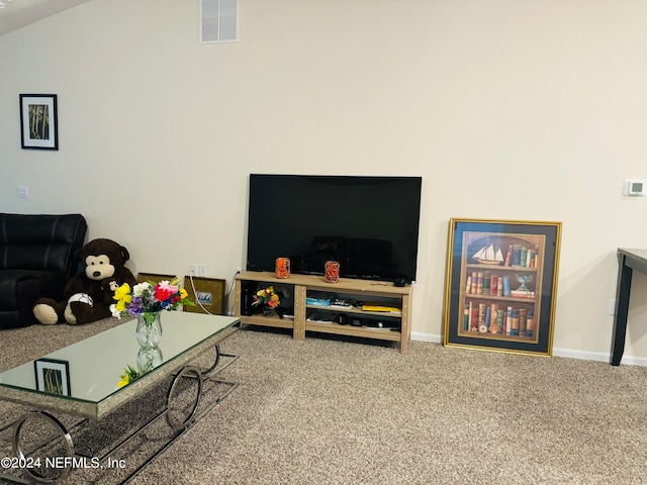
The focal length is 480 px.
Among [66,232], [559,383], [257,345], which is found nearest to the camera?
[559,383]

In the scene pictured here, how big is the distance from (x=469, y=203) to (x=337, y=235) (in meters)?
1.06

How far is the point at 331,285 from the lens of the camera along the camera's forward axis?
364 cm

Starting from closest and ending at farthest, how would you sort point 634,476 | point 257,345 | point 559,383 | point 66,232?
1. point 634,476
2. point 559,383
3. point 257,345
4. point 66,232

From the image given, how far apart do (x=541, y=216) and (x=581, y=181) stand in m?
0.37

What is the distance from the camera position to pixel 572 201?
3.48 meters

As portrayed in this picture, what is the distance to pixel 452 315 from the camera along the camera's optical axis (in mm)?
3709

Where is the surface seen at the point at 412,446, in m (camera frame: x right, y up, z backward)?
(0.42, -0.97, -2.27)

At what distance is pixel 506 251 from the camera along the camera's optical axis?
141 inches

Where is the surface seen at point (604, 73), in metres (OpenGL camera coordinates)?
(1.96, 1.18, -3.35)

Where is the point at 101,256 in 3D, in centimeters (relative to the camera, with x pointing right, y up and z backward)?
(-197, -12, -426)

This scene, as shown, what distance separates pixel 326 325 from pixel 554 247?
179 centimetres

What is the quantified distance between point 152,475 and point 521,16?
3.65 meters

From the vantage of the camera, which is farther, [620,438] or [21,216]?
[21,216]

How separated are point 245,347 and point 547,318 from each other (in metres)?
2.25

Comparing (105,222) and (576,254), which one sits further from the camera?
(105,222)

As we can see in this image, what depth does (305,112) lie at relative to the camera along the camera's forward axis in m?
3.95

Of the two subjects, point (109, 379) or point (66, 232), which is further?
point (66, 232)

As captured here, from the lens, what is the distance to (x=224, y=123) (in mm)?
4148

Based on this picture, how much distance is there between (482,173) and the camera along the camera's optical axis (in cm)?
362

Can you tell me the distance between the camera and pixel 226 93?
411 cm

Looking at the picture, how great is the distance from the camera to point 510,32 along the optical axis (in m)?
3.47

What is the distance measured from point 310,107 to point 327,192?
0.72 metres
